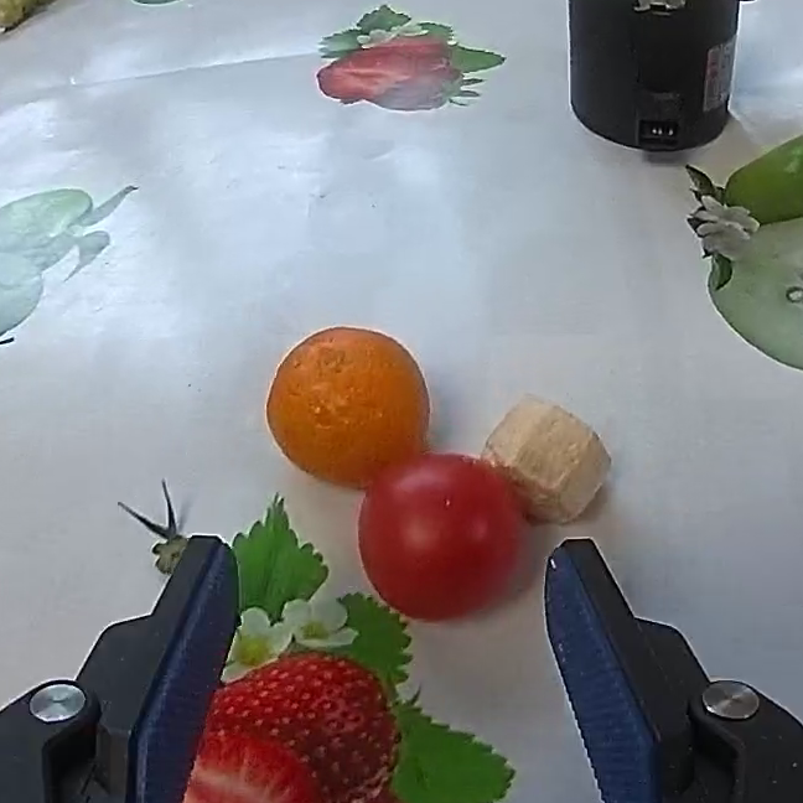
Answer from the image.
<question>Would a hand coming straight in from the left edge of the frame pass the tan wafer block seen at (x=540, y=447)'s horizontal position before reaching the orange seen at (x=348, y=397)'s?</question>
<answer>no</answer>
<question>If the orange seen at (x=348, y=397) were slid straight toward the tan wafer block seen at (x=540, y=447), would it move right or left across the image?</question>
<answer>right</answer>
